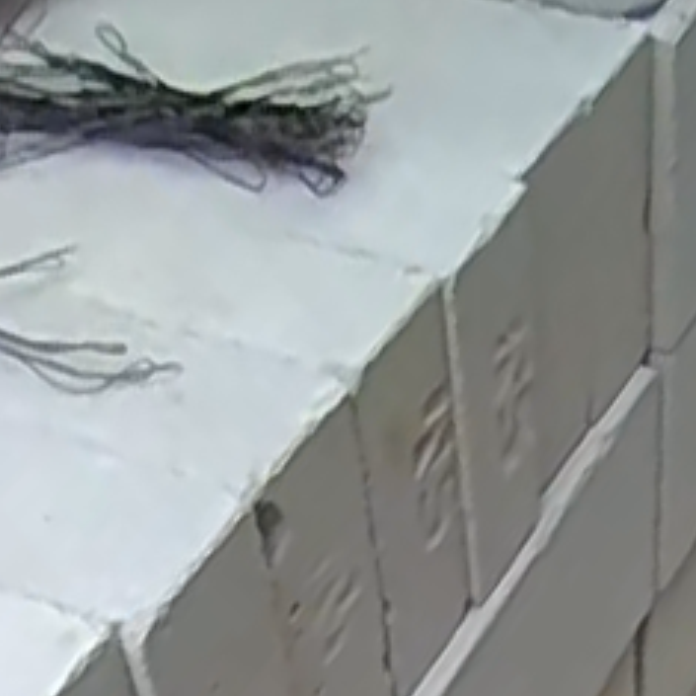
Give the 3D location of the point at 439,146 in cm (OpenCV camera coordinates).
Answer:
(4.2, -9.0, 78.5)

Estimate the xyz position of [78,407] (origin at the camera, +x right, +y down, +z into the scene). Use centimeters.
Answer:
(-10.3, 2.3, 65.6)

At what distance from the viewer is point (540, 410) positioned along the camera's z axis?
0.83 meters

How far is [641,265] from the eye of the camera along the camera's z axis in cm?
92.9

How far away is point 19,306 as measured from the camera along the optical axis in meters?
0.71

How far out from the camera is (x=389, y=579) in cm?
73.6

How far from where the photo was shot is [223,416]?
25.30 inches

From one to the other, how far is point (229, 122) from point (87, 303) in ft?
0.44

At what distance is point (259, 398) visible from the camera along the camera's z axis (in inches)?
25.60

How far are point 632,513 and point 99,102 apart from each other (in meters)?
0.38

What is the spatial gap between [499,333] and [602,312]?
0.14 metres

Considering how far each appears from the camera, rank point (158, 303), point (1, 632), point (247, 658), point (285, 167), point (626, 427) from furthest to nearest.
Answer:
point (626, 427)
point (285, 167)
point (158, 303)
point (247, 658)
point (1, 632)

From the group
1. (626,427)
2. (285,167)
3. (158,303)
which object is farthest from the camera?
(626,427)

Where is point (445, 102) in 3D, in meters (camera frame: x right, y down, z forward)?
(0.045, -0.113, 0.805)

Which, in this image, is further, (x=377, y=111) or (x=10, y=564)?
(x=377, y=111)

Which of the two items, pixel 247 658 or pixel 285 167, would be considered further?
pixel 285 167

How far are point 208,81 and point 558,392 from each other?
0.23 meters

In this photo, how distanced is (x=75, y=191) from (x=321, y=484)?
205 millimetres

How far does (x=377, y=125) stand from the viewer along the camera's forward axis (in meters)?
0.79

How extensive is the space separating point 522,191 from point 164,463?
0.726 feet

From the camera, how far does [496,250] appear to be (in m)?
0.74

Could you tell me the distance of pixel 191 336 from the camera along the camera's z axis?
2.251 feet

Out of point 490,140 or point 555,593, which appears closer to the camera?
point 490,140
